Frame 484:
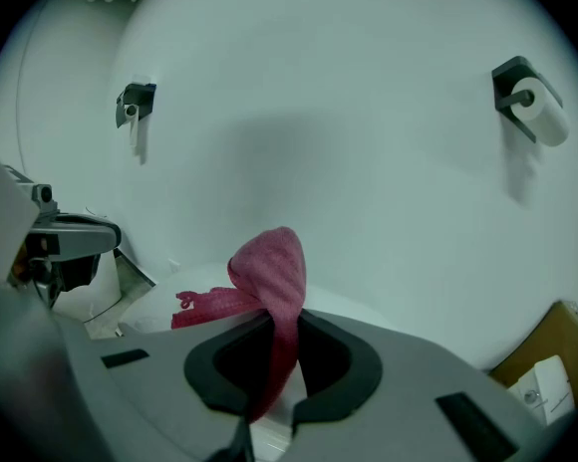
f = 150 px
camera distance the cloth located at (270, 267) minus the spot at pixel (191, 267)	-0.409 meters
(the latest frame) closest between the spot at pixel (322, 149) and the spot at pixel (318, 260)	the spot at pixel (322, 149)
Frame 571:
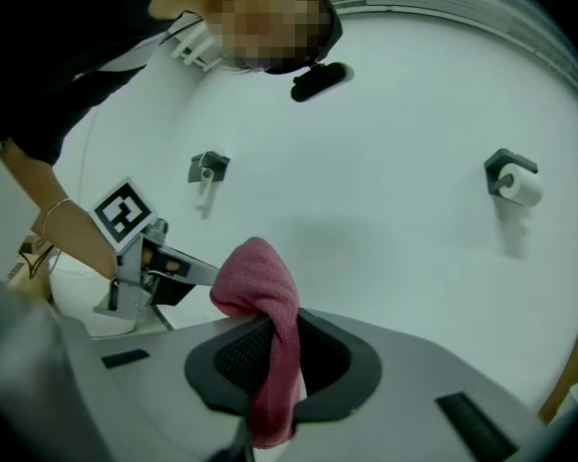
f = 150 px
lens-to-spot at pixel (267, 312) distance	0.090 meters
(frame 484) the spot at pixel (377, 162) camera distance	0.226 meters
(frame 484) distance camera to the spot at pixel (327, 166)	0.256 meters
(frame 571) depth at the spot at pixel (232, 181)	0.608 meters
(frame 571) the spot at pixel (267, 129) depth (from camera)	0.573 meters
